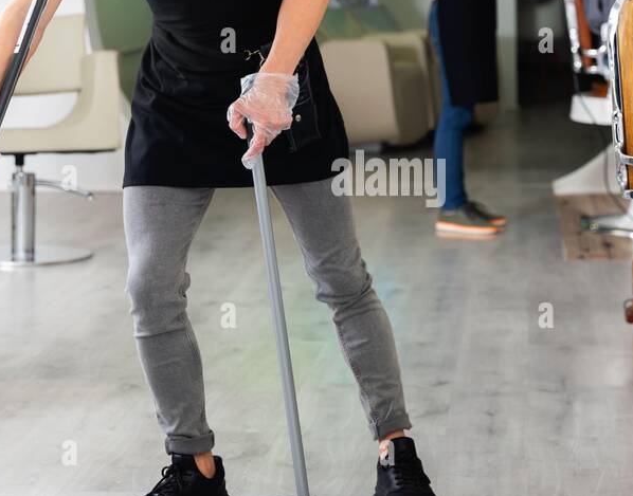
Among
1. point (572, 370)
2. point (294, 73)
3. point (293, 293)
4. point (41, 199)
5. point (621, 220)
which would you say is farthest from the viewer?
point (41, 199)

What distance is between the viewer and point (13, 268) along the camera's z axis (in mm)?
5556

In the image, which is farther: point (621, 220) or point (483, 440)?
point (621, 220)

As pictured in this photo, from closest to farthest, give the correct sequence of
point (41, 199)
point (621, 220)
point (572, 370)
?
point (572, 370) < point (621, 220) < point (41, 199)

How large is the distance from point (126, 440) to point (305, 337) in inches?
43.0

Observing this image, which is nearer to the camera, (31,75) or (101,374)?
(101,374)

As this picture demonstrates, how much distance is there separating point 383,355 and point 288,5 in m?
0.66

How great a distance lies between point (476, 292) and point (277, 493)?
2.13m

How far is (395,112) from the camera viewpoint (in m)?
8.68

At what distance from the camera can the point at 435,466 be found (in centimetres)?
317

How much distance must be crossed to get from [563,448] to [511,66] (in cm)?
809

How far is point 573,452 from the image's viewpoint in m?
3.26

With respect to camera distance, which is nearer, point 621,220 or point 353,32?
point 621,220

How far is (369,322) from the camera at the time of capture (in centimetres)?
275

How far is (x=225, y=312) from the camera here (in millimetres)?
4766

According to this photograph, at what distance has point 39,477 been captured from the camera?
10.3 feet

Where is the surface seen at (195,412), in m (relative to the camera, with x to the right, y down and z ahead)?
(-0.21, 0.29, 2.77)

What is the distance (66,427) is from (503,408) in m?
0.99

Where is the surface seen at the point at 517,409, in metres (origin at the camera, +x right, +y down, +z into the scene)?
(0.46, 0.37, 3.60)

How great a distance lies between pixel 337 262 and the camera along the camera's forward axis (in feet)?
8.87

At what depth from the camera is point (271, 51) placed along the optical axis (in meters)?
2.50

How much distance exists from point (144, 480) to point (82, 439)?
0.36m

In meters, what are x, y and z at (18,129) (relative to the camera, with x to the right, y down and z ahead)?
(-1.05, -0.42, 5.59)
